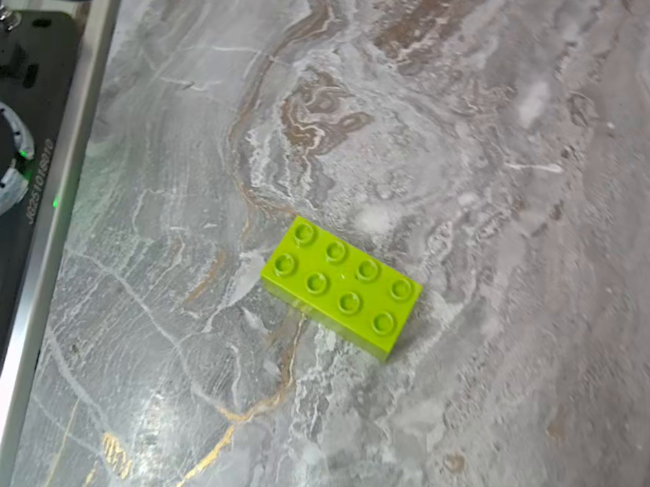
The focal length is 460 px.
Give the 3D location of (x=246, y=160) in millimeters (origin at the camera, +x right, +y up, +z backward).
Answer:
(-40, 39, -243)

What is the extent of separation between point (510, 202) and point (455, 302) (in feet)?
0.19

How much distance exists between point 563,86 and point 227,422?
0.785 feet

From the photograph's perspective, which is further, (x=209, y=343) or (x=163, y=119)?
(x=163, y=119)

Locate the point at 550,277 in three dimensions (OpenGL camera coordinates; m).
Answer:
(0.107, -0.015, -0.212)

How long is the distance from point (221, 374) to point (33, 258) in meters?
0.10

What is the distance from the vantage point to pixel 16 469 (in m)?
0.19

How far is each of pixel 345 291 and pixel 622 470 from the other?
13.3 centimetres

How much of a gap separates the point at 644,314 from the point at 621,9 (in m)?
0.18

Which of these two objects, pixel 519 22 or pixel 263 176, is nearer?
pixel 263 176

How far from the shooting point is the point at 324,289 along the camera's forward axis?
0.19 m

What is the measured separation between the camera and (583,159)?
0.780ft

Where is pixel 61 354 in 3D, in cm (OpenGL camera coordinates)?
(-11.6, -4.6, -20.5)

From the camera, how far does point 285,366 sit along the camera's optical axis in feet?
0.66

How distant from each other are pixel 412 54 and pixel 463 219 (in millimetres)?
100

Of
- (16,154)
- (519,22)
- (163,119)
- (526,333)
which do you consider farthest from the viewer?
(519,22)

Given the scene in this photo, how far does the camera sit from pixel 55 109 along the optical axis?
0.24 metres

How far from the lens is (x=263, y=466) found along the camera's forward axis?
0.18m

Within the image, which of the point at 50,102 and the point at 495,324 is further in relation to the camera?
the point at 50,102

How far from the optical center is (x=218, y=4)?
287 millimetres

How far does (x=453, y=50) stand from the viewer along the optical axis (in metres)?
0.27

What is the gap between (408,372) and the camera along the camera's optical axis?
19.7 cm

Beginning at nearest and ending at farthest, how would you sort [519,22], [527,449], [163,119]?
[527,449]
[163,119]
[519,22]
